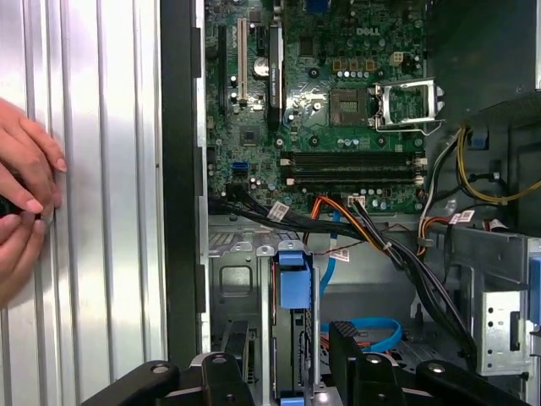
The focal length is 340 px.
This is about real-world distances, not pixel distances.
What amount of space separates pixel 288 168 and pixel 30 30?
1.086 ft

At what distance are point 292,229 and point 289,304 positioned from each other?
9.3 cm

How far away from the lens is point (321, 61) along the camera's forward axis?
1.209 feet

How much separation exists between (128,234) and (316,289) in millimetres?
244

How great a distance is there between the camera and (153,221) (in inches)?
15.17

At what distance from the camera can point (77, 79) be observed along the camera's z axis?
378 mm

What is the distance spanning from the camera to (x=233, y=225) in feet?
1.256

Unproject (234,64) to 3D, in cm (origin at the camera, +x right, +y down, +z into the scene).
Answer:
(-3.7, -15.3, 36.1)

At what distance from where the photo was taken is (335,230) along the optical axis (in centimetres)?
32.1

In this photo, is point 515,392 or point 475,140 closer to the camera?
point 515,392

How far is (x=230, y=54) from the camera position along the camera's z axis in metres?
0.362

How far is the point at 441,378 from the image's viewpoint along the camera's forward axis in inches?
3.99

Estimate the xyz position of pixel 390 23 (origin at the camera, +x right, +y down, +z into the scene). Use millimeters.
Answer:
(137, -206, 373)

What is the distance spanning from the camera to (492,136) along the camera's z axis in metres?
0.391

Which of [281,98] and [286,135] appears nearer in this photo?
[281,98]

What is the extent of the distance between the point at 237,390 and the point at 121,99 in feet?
1.218

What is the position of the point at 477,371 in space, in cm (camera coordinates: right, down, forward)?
(15.4, 12.1, 24.4)

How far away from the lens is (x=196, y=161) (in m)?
0.217

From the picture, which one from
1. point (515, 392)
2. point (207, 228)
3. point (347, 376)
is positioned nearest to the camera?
point (347, 376)

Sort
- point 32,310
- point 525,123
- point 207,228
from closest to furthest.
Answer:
point 207,228
point 525,123
point 32,310

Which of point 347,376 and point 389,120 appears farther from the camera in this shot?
point 389,120

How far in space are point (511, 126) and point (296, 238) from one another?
278 millimetres

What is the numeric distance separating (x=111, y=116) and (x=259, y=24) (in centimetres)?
19.5
